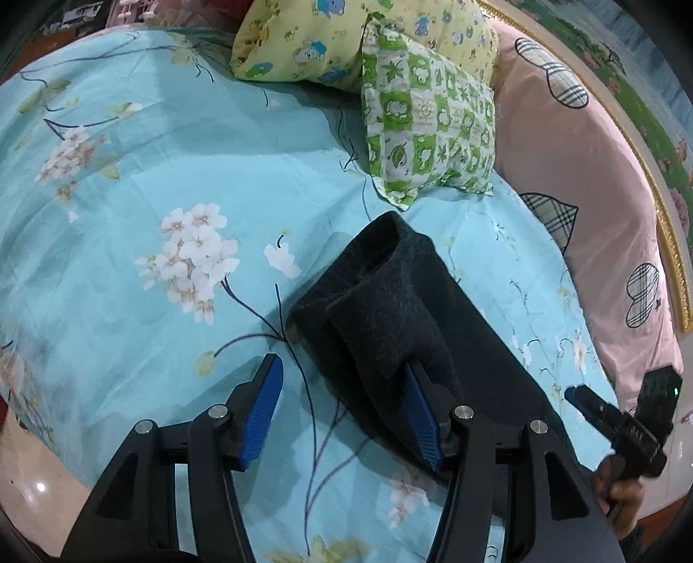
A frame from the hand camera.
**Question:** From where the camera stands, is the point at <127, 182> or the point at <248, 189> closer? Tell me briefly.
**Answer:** The closer one is the point at <127, 182>.

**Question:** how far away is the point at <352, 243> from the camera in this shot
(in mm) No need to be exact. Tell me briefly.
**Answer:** 183 mm, roughly.

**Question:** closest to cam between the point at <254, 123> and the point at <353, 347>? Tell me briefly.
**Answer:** The point at <353, 347> sits closer.

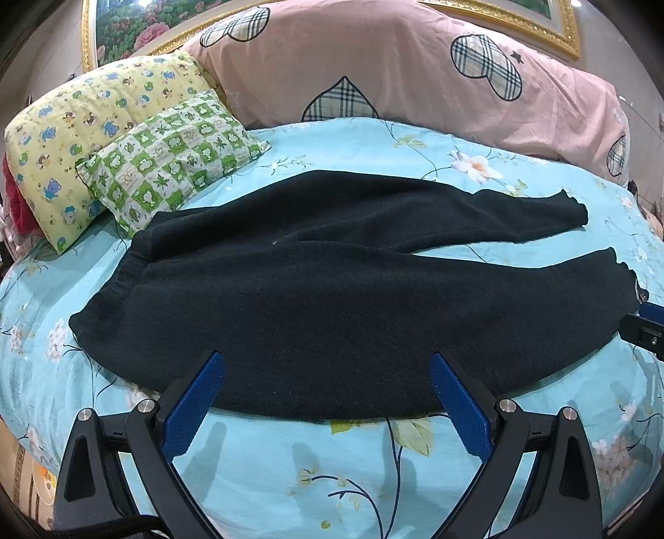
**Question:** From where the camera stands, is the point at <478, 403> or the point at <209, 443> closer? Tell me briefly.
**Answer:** The closer one is the point at <478, 403>.

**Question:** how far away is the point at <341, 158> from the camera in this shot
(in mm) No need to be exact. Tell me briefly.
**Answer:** 422 mm, roughly.

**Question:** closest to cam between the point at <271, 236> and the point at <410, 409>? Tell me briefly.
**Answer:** The point at <410, 409> sits closer.

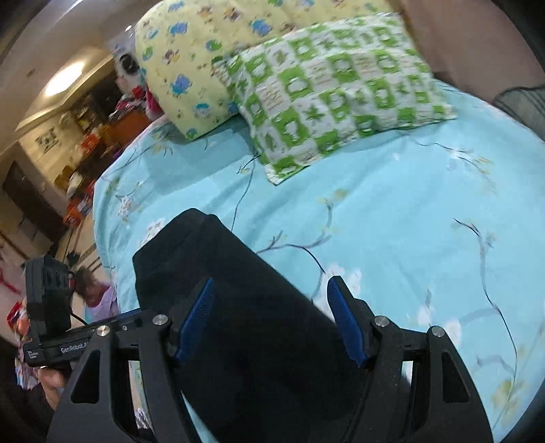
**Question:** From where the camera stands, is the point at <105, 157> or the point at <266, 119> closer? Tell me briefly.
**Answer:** The closer one is the point at <266, 119>.

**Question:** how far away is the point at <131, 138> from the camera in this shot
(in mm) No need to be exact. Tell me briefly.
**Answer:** 1835 mm, roughly.

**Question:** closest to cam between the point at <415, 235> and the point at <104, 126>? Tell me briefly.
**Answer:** The point at <415, 235> sits closer.

